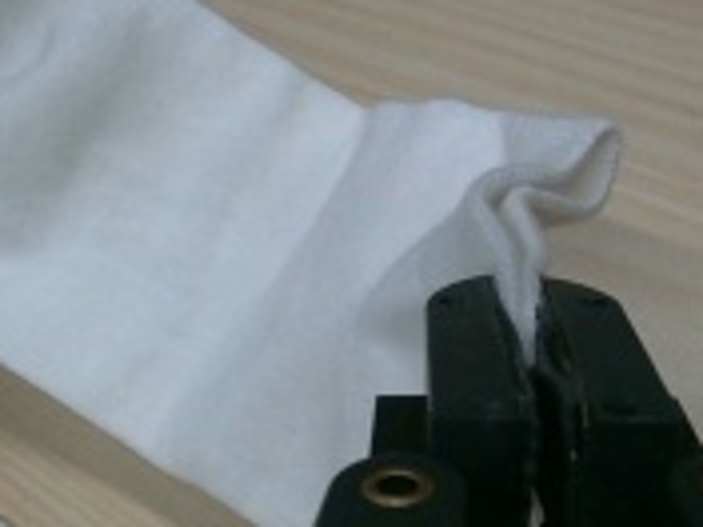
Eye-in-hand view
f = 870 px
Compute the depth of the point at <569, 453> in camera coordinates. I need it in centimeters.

7.6 centimeters

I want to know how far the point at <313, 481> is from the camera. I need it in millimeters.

145 millimeters

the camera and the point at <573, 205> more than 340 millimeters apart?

No

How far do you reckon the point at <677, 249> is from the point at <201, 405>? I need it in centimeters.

10.0 centimeters

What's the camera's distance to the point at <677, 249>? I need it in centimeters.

17.3 centimeters

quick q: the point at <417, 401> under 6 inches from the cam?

Yes

